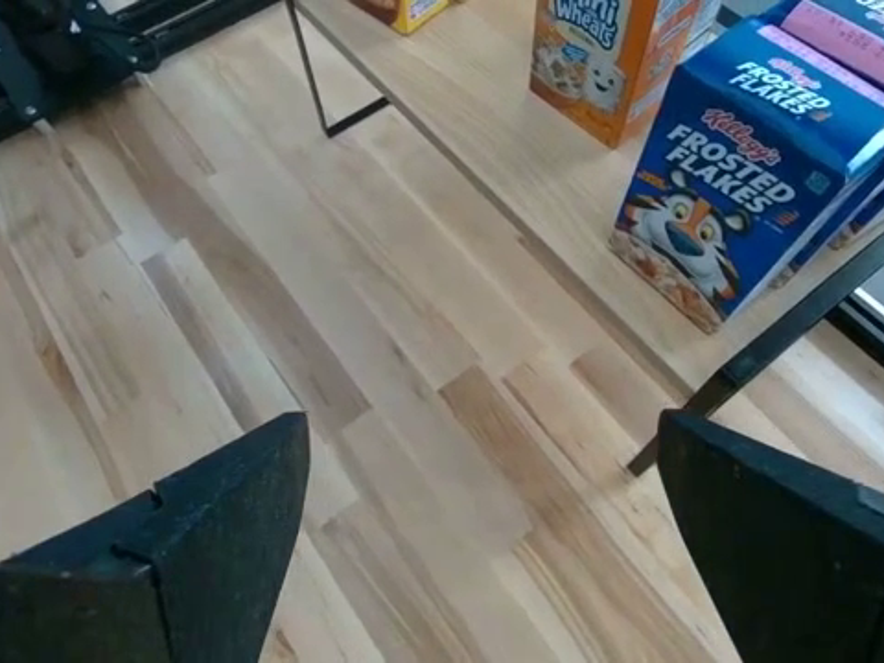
Do you know how wide the blue box at [776, 131] is in centimetres? Answer in JSON.
Answer:
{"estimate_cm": 7.5}
Could you tell me how long the blue box at [776, 131] is in the real world in centimetres? Answer in JSON.
Answer:
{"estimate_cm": 12.3}
So how far away from us is the blue box at [776, 131] in this picture in centimetres? Answer in JSON.
Answer:
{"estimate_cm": 20.2}
